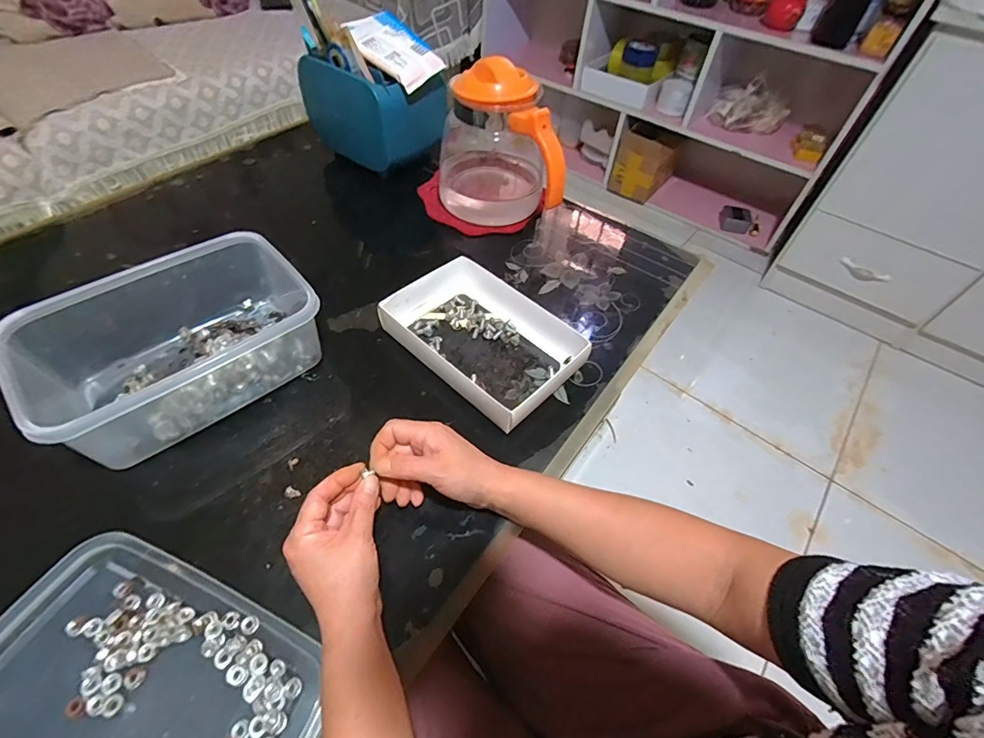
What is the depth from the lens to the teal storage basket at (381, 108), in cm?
71.8
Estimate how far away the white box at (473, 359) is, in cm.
52.3
